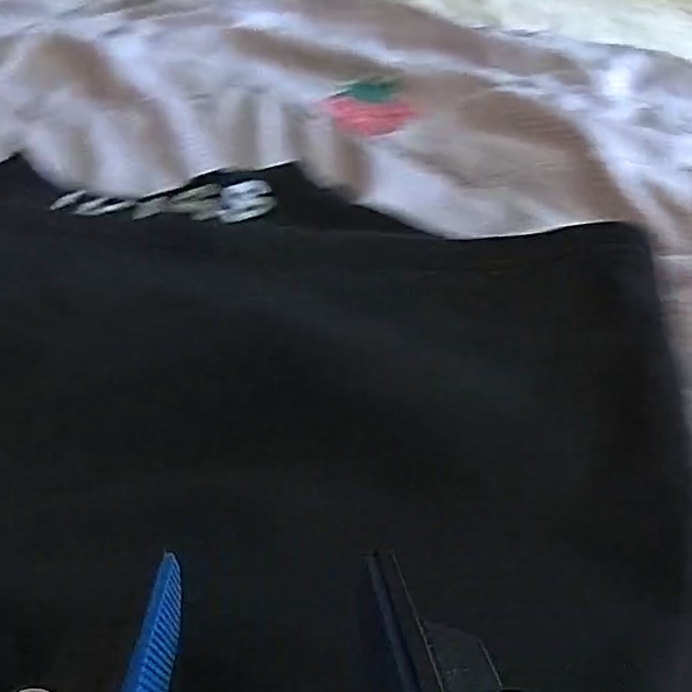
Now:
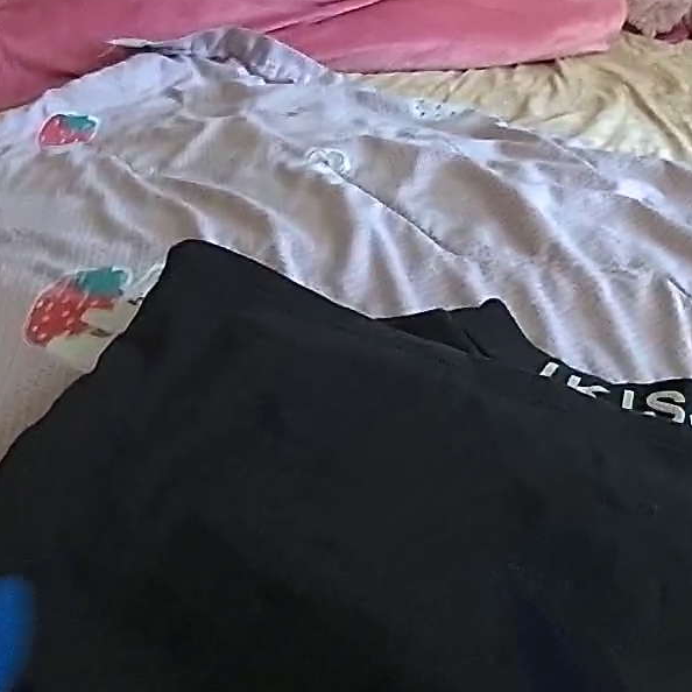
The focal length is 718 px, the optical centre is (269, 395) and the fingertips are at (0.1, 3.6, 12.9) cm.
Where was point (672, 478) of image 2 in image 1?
[170, 275]
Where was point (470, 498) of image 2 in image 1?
out of view
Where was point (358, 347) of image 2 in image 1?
out of view
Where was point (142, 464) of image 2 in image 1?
out of view
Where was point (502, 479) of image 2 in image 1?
out of view
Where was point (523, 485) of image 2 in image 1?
out of view
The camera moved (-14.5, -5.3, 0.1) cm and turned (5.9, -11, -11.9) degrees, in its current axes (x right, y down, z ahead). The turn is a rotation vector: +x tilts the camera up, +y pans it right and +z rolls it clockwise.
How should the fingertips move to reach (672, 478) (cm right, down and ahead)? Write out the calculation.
Same point in image 1: (170, 275)
Lens distortion: too large to triangulate
Depth by eye ≈ 25.5 cm
Right of the camera ≈ 16.3 cm
Down from the camera ≈ 3.3 cm
From the fingertips = (right, down, depth) − fingertips = (16.3, 3.3, 25.5) − (0.1, 3.6, 12.9) = (16.2, -0.3, 12.6) cm
Between the fingers? no
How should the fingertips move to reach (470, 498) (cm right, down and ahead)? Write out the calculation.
Same point in image 1: out of view, so can't triangulate
Depth by eye ≈ 24.4 cm
Right of the camera ≈ 7.1 cm
Down from the camera ≈ 3.6 cm
From the fingertips = (right, down, depth) − fingertips = (7.1, 3.6, 24.4) − (0.1, 3.6, 12.9) = (7.0, 0.0, 11.5) cm
Between the fingers? no
